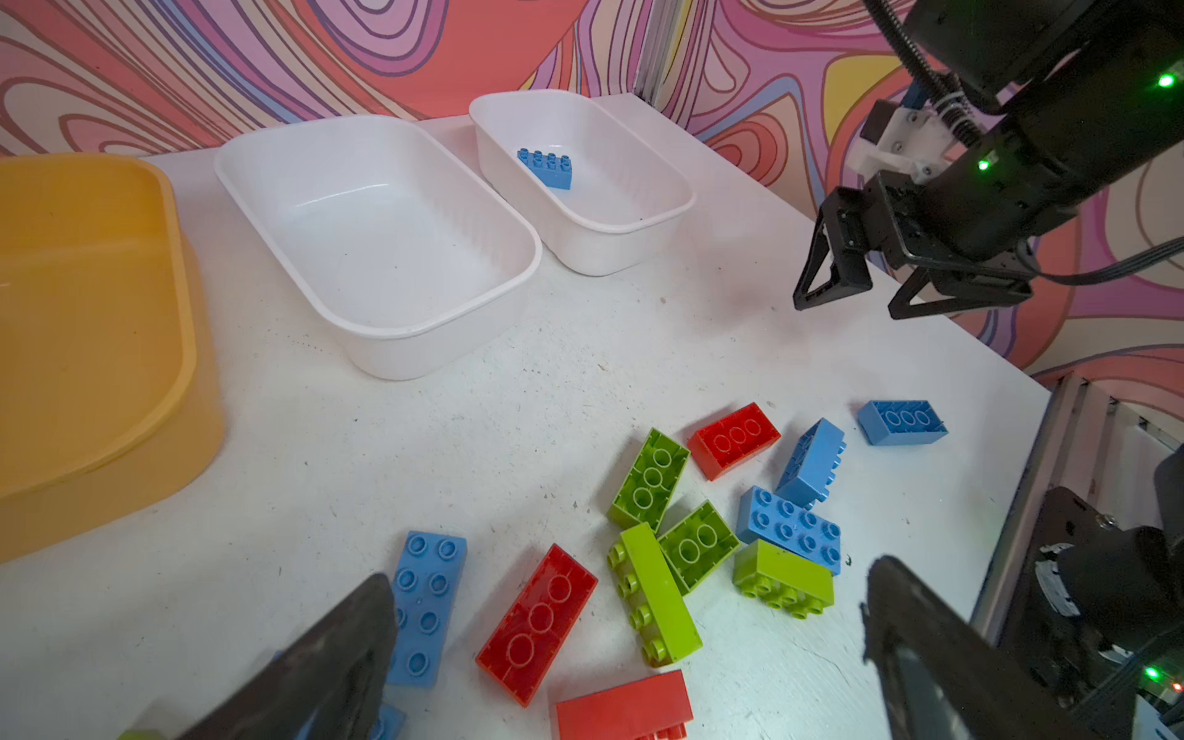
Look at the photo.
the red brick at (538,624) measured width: 32 mm.
